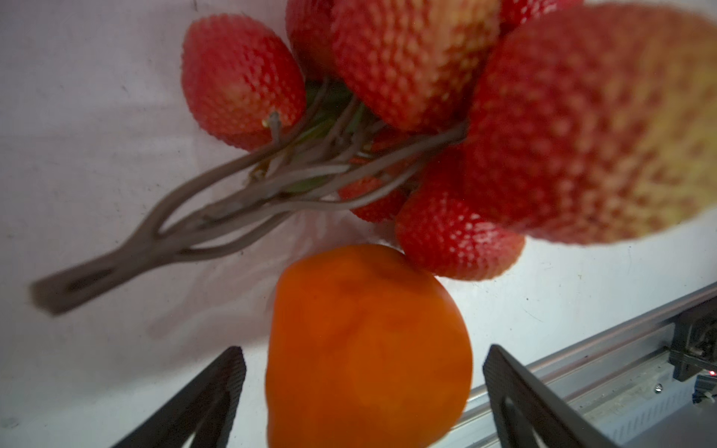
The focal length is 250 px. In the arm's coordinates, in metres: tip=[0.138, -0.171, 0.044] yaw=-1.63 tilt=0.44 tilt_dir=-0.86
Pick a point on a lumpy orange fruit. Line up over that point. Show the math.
Lumpy orange fruit: pixel (368, 350)
Going straight down, the gripper lands at: (358, 365)
Offset right in the image: about -0.005 m (as if seen from straight overhead; perspective puts the point's pixel right of the landing spot)
Offset up in the image: about 0.022 m
Image right, in the arm's axes = (cos(yaw), sin(yaw)) = (cos(-1.63), sin(-1.63)) = (-0.059, -0.998)
Image up, in the arm's axes = (-sin(yaw), cos(yaw)) = (0.998, -0.059)
Move = offset right * image right + offset up * image up = -0.005 * (-0.059, -0.998) + 0.022 * (0.998, -0.059) = (0.022, 0.004) m
Target = tip + move = (0.138, -0.171) + (0.022, 0.004) = (0.160, -0.167) m
Length of the move = sqrt(0.022^2 + 0.004^2) = 0.022 m
Lined up already (within 0.02 m)? 0.022 >= 0.02, so no
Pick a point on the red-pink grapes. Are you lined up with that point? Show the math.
Red-pink grapes: pixel (426, 77)
Going straight down, the gripper lands at: (358, 365)
Offset right in the image: about 0.003 m
Offset up in the image: about 0.083 m
Image right, in the arm's axes = (cos(yaw), sin(yaw)) = (cos(-1.63), sin(-1.63)) = (-0.059, -0.998)
Image up, in the arm's axes = (-sin(yaw), cos(yaw)) = (0.998, -0.059)
Move = offset right * image right + offset up * image up = 0.003 * (-0.059, -0.998) + 0.083 * (0.998, -0.059) = (0.083, -0.008) m
Target = tip + move = (0.138, -0.171) + (0.083, -0.008) = (0.221, -0.179) m
Length of the move = sqrt(0.083^2 + (-0.008)^2) = 0.083 m
Lined up (within 0.02 m)? 0.083 >= 0.02, so no
